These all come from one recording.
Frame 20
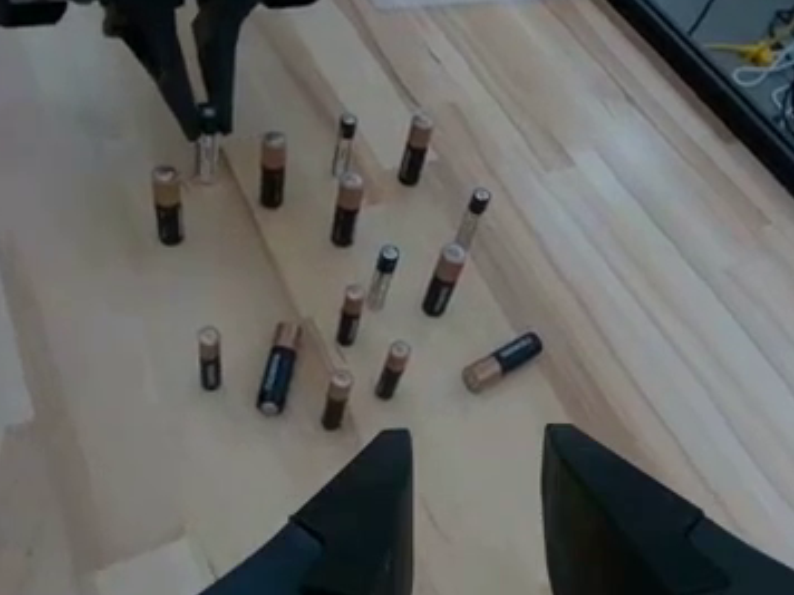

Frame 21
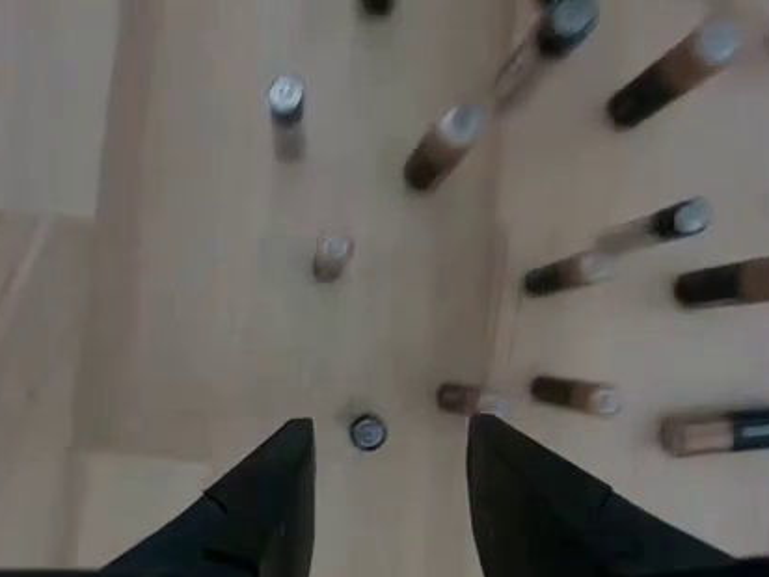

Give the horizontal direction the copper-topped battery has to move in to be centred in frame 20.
Right

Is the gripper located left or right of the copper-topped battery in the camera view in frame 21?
Left

